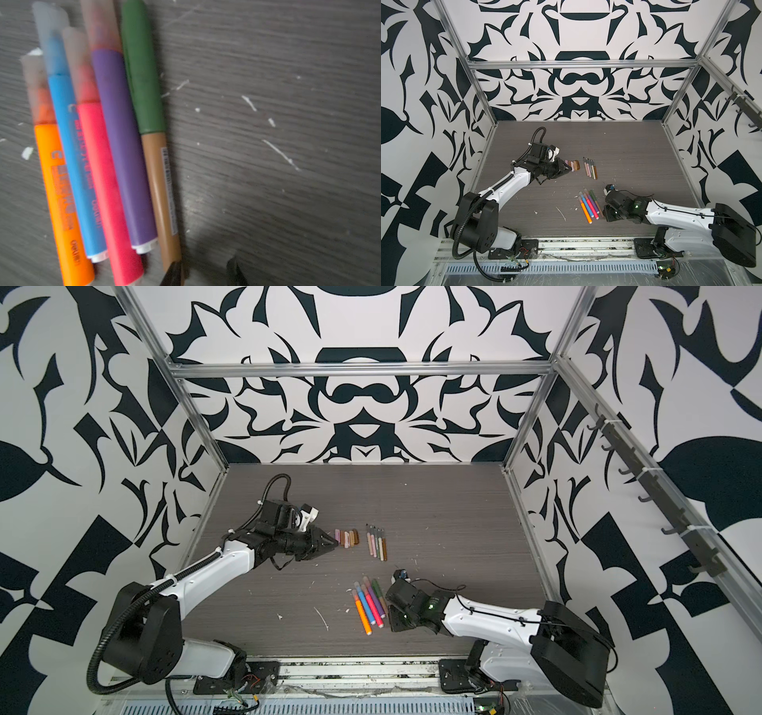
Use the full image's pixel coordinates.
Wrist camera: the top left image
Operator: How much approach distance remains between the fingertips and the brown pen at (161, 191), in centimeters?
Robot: 1.8 centimetres
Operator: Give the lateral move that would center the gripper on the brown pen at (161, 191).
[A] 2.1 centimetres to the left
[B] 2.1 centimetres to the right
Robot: A
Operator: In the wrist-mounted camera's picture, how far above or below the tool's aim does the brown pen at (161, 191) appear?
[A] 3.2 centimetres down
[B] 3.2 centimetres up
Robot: B
